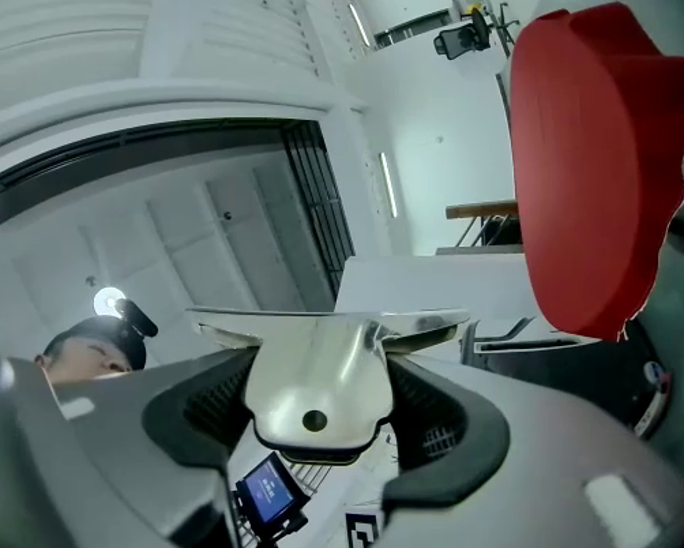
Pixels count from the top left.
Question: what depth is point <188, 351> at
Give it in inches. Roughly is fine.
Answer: 144

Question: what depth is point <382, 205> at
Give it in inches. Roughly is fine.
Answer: 142

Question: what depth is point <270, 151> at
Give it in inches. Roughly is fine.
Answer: 180

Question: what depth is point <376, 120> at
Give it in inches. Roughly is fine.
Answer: 123

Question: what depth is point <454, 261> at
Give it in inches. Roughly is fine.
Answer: 52

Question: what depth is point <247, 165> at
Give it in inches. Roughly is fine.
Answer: 173

